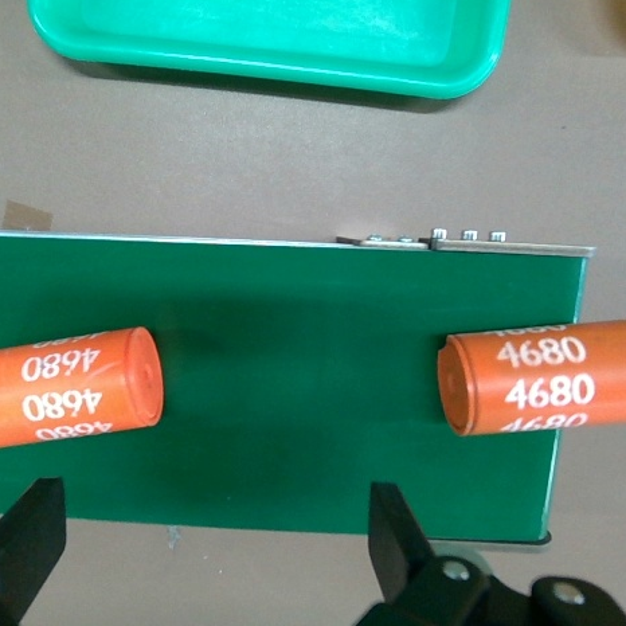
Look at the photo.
Prompt: Should a person facing the camera turn right to look at the cylinder near (564, 376)? Return JSON.
Response: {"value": "no"}

Prompt: Turning the photo upside down by flipping it top to bottom, on which side would the cylinder near (564, 376) appear, left or right? Return JSON.
Response: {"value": "right"}

